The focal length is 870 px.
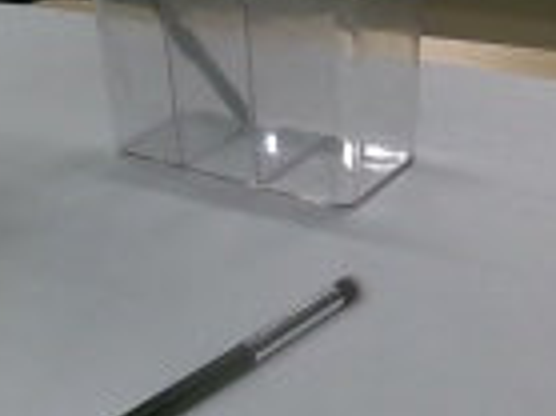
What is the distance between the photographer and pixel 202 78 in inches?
13.88

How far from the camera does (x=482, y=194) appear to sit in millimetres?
347

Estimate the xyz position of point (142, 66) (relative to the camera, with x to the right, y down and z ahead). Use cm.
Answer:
(-5.8, -5.9, 36.9)

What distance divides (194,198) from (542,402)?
0.557 feet

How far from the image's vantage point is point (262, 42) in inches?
12.90

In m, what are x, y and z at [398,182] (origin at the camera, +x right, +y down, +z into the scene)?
(0.047, -0.010, 0.360)

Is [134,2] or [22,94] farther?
[22,94]

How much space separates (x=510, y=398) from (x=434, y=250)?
81 mm

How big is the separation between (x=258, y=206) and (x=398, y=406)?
130 mm

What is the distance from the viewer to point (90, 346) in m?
0.270

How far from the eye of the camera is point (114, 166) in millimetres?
392

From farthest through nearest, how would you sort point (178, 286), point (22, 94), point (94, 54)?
point (94, 54) > point (22, 94) > point (178, 286)

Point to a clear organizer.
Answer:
[330,34]

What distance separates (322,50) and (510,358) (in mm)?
125

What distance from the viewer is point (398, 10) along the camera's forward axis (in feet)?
1.084

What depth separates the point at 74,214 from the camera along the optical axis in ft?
1.162

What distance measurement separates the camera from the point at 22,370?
0.854ft

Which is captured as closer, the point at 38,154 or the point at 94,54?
the point at 38,154
